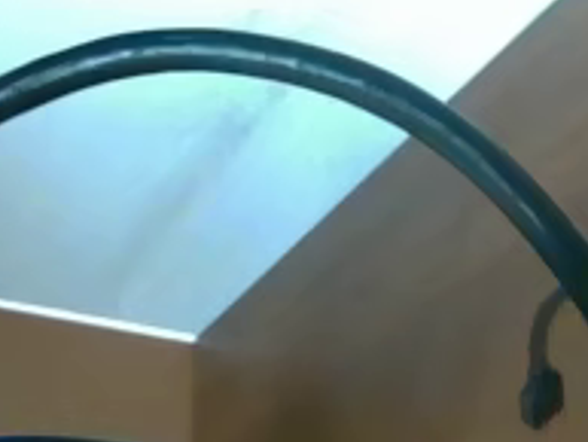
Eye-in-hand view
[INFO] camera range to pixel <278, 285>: 38 in.
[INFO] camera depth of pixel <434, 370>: 27 in.
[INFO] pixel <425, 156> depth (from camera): 30 in.
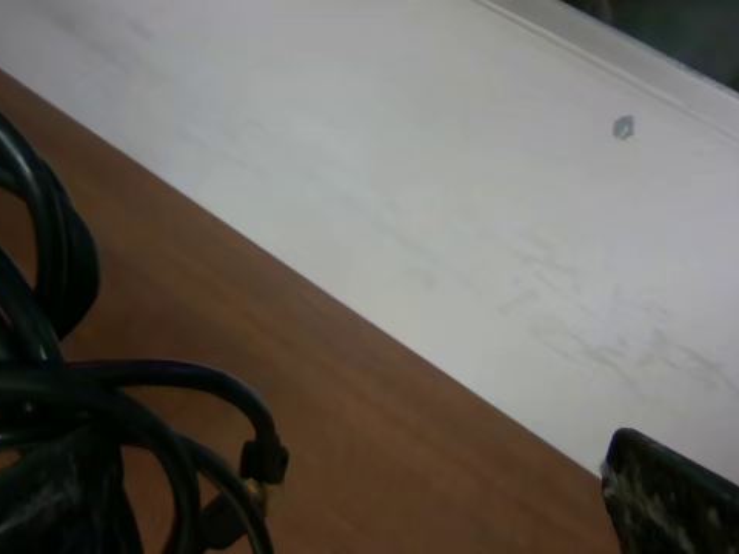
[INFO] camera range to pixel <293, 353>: 21 in.
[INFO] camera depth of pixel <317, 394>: 20 in.
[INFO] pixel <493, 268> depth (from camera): 21 in.
